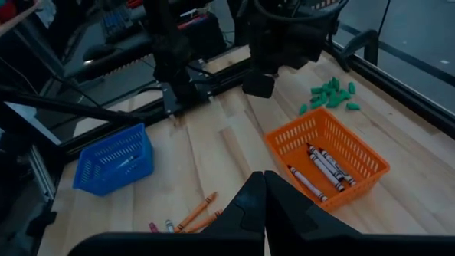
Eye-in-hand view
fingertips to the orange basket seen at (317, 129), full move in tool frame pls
The fingertips will meet the orange basket seen at (317, 129) after a gripper-frame move of 12.8 cm to the right, 8.1 cm down and 31.5 cm forward.
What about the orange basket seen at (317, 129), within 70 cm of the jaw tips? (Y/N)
Y
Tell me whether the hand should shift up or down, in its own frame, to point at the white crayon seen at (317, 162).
In the gripper's frame, the vertical direction toward the white crayon seen at (317, 162) is down.
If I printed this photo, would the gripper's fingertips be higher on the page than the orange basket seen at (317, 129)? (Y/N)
N.
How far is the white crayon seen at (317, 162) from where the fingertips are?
Straight-line range from the fingertips to the white crayon seen at (317, 162): 31.5 cm.
